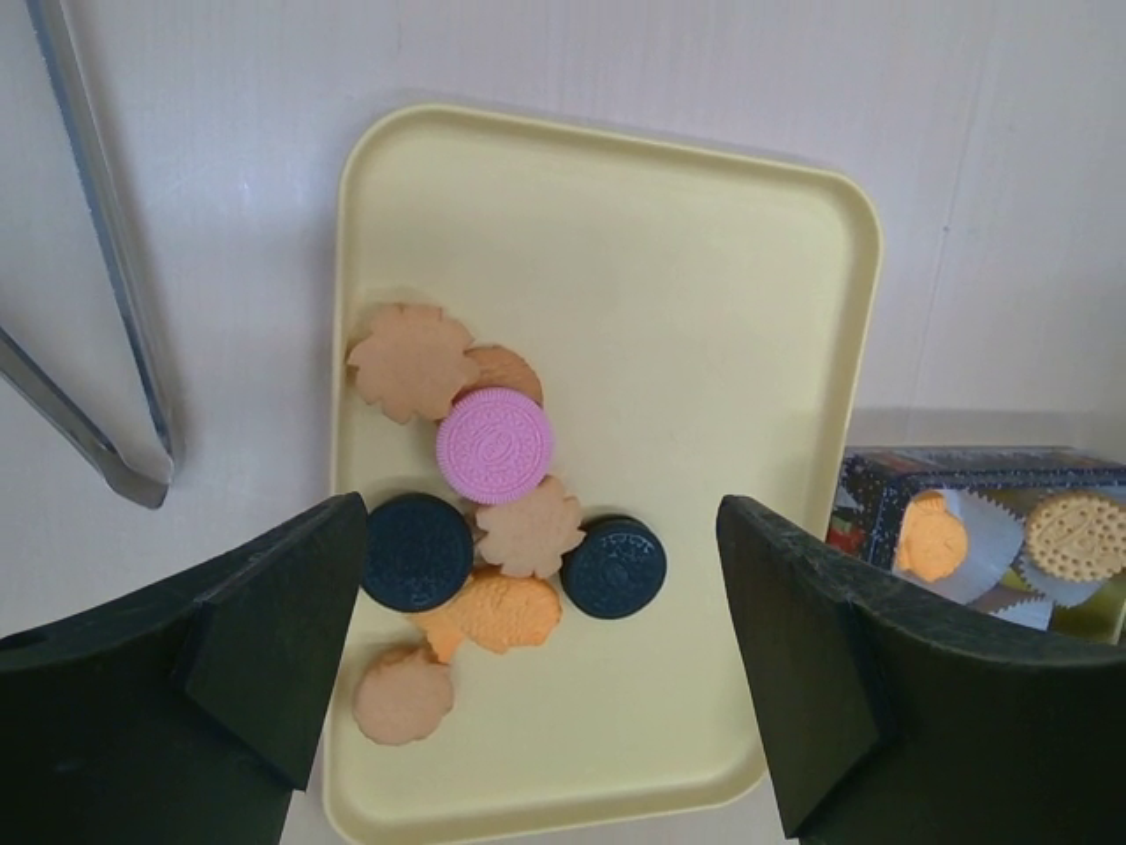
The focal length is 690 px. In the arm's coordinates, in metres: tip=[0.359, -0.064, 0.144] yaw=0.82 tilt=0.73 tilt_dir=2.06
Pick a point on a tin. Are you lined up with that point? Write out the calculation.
Tin: pixel (986, 529)
Where the gripper would land if lowered vertically: (466, 414)
Error right in the image ≈ 0.254 m
Error up in the image ≈ -0.072 m
Image right, in the arm's axes = (cos(yaw), sin(yaw)) = (cos(0.82), sin(0.82)) = (0.682, 0.731)
Image up, in the arm's axes = (-sin(yaw), cos(yaw)) = (-0.731, 0.682)
Move = error right × image right + error up × image up = 0.254 × (0.682, 0.731) + (-0.072) × (-0.731, 0.682) = (0.226, 0.137) m
Goal = tip + move = (0.359, -0.064) + (0.226, 0.137) = (0.585, 0.073) m
Length of the move = √(0.226² + 0.137²) = 0.264 m
Lined up (within 0.02 m)? 0.264 ≥ 0.02, so no
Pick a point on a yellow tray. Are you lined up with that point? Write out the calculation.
Yellow tray: pixel (704, 317)
Where the gripper would land if lowered vertically: (466, 414)
Error right in the image ≈ 0.104 m
Error up in the image ≈ 0.033 m
Image right, in the arm's axes = (cos(yaw), sin(yaw)) = (cos(0.82), sin(0.82)) = (0.682, 0.731)
Image up, in the arm's axes = (-sin(yaw), cos(yaw)) = (-0.731, 0.682)
Move = error right × image right + error up × image up = 0.104 × (0.682, 0.731) + 0.033 × (-0.731, 0.682) = (0.047, 0.099) m
Goal = tip + move = (0.359, -0.064) + (0.047, 0.099) = (0.406, 0.035) m
Length of the move = √(0.047² + 0.099²) = 0.110 m
Lined up (within 0.02 m)? 0.110 ≥ 0.02, so no
